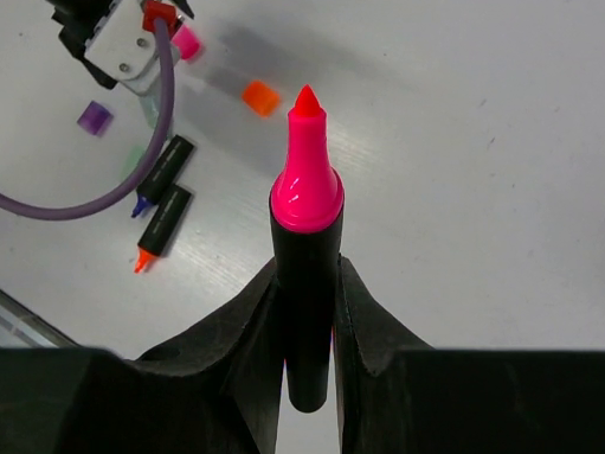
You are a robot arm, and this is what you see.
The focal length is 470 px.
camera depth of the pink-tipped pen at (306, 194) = 0.100 meters.
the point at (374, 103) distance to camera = 0.435 meters.
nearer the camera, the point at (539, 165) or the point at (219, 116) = The point at (539, 165).
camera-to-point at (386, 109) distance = 0.432 meters.
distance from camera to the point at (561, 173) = 0.385 meters.
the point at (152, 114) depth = 0.494 meters.
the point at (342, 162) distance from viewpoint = 0.442 meters.
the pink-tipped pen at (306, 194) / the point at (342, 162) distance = 0.349 meters.
